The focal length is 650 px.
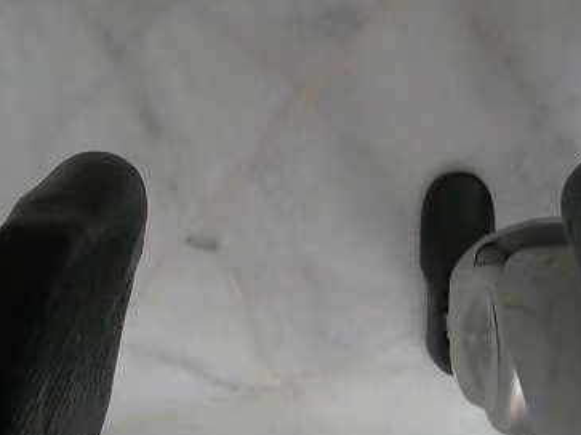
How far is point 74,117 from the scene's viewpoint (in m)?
0.61

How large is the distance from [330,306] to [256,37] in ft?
0.85

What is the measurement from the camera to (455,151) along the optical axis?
592 mm

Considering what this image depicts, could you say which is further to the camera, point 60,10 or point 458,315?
point 60,10

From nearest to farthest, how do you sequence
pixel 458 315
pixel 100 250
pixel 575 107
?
pixel 100 250 → pixel 458 315 → pixel 575 107

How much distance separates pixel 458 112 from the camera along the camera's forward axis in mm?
587

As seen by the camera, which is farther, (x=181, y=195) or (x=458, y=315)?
(x=181, y=195)

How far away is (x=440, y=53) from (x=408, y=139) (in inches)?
3.31

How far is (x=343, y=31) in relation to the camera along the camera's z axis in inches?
22.94

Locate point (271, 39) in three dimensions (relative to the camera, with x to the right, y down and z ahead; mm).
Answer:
(-18, -164, 588)

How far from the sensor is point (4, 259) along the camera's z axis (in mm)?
73

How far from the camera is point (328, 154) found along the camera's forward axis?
1.967 ft

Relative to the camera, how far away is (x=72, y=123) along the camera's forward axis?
2.010 ft

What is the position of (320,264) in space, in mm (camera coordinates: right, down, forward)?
(29, 43, 614)

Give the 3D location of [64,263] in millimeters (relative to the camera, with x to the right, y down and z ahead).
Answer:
(-25, 5, 73)

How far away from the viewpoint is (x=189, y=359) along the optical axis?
25.00 inches

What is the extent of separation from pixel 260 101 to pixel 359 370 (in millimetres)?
268

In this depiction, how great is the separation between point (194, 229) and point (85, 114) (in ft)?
0.49

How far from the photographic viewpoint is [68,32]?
1.963 feet

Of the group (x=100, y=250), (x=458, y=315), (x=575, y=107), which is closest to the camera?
(x=100, y=250)

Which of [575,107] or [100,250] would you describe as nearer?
[100,250]

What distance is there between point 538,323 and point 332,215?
382mm

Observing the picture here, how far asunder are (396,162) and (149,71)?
0.24 metres
